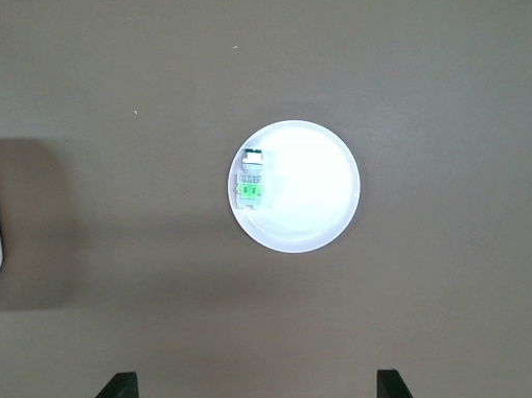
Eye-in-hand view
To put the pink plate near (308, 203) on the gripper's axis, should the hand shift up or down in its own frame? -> Up.
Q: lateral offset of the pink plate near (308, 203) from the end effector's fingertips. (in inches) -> 1.9 in right.
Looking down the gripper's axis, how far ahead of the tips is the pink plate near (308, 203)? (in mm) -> 428 mm.
